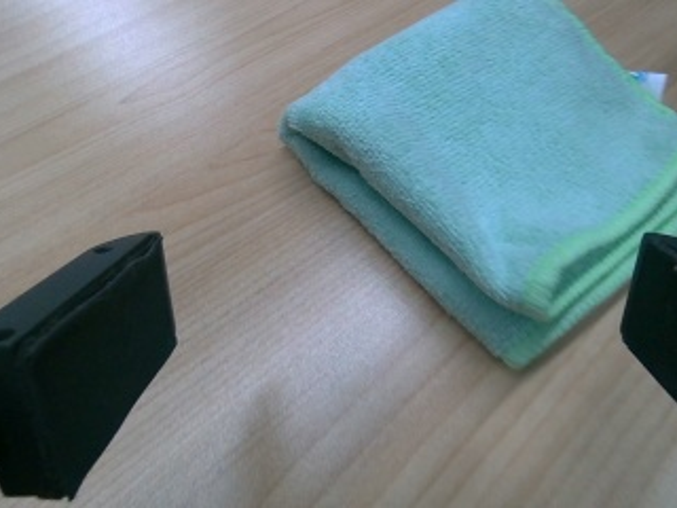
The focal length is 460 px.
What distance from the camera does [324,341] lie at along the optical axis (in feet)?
0.48

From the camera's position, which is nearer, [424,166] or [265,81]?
[424,166]

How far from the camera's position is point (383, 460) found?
0.427ft

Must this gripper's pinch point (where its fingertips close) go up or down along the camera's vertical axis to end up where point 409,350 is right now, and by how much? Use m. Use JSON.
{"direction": "down", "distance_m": 0.029}

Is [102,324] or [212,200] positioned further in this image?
[212,200]

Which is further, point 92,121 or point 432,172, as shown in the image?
point 92,121

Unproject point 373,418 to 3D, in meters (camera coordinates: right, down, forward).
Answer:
(0.011, 0.049, 0.136)

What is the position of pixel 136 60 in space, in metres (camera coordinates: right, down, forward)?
(-0.092, -0.089, 0.217)

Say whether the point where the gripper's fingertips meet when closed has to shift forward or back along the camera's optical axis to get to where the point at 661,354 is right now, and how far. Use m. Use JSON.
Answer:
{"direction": "back", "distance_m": 0.038}

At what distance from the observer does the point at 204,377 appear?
144mm

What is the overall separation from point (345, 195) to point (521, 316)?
2.89 inches

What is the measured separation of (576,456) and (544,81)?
0.425 ft

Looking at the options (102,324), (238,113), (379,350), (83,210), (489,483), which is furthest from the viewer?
(238,113)

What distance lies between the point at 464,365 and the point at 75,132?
0.18 meters

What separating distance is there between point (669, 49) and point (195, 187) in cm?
23.0

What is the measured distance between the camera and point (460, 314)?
14.4cm

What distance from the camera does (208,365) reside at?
0.15 metres

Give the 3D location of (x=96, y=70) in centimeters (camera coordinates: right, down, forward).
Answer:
(-10.9, -8.3, 21.4)

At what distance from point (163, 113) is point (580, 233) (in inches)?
6.70

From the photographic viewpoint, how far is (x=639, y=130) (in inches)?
6.46

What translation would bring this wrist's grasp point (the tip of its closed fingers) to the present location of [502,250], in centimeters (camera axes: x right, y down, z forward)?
(3.2, -0.3, 2.4)

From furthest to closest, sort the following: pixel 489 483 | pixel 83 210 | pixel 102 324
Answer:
pixel 83 210 → pixel 489 483 → pixel 102 324

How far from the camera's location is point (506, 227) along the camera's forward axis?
0.14 meters

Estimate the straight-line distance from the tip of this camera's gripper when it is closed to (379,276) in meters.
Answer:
0.05

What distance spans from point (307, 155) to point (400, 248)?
0.167 ft

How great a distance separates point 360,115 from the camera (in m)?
0.15

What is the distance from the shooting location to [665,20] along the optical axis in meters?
0.22
